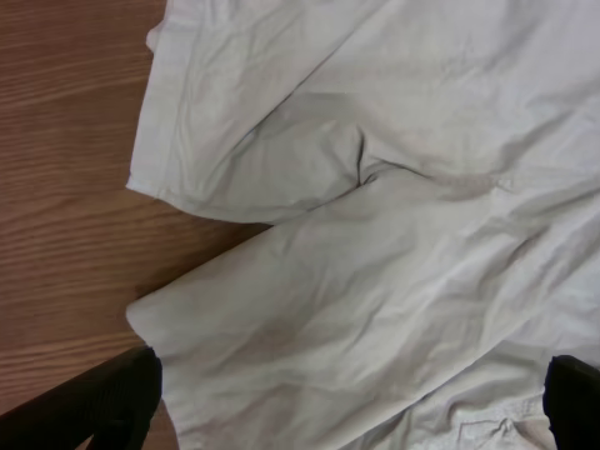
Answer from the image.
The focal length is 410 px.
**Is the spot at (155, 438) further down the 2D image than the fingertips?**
Yes.

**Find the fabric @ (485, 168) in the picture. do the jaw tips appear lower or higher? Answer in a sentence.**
In the picture, the jaw tips appear lower than the fabric @ (485, 168).

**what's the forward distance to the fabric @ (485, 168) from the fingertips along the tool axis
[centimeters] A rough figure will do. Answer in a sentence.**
Along the tool axis, the fabric @ (485, 168) sits beyond the tool tip by 28 centimeters.

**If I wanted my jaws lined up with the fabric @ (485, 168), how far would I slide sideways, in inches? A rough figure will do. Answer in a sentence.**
For the fingers to line up with the fabric @ (485, 168), the hand should shift 5 inches right.

